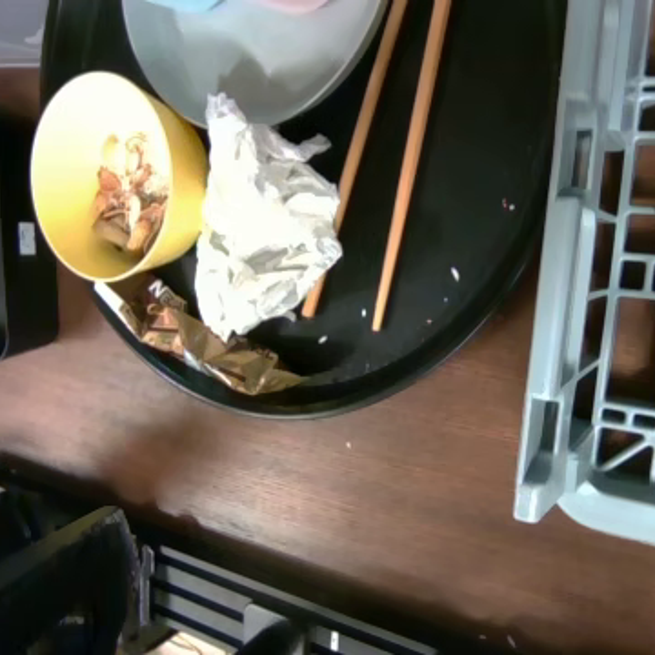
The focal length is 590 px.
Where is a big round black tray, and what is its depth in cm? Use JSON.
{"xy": [483, 179], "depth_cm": 29.6}
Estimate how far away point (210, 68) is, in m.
0.36
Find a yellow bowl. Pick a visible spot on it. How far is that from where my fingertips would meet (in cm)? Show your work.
Where the fingertips would meet: pixel (410, 543), depth: about 9.5 cm
Yellow bowl: pixel (99, 108), depth: about 36.6 cm
Forward = object depth - fingertip depth = 36.6 - 9.5 = 27.1 cm
Right of the fingertips: about -19.5 cm
Down from the fingertips: about -17.1 cm
Distance = sqrt(forward^2 + right^2 + down^2) = sqrt(27.1^2 + (-19.5)^2 + (-17.1)^2) = 37.5 cm
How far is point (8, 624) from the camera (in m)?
0.07
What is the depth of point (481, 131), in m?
0.29
